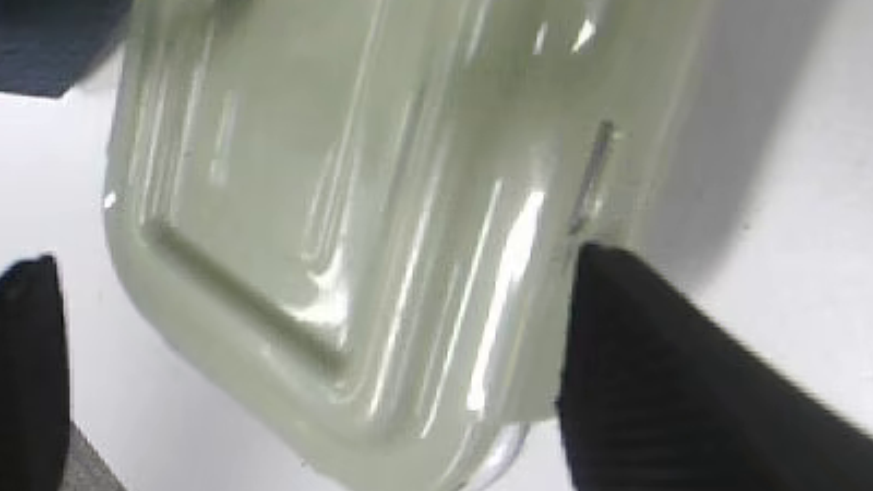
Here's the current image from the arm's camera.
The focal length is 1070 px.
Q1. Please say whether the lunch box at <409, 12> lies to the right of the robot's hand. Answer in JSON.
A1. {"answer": true}

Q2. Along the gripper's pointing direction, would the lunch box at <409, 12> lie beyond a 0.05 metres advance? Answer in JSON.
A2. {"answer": true}

